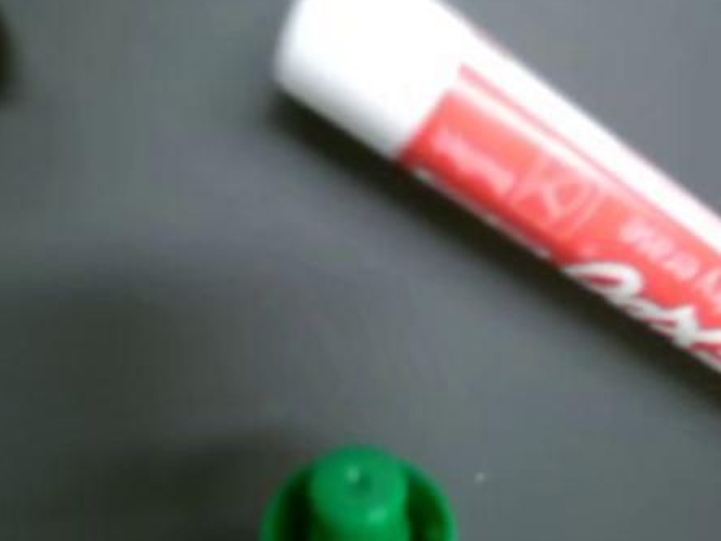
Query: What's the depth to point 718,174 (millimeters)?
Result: Depth: 106 mm.
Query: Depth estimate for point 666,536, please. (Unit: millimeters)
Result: The camera is 122 mm from point 666,536.
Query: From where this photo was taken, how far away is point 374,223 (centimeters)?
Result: The camera is 9.9 cm from point 374,223.
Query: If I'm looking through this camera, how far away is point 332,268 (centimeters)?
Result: The depth is 10.0 cm.
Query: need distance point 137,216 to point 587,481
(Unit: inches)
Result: 4.0 in or so.
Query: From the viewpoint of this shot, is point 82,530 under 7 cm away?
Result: No
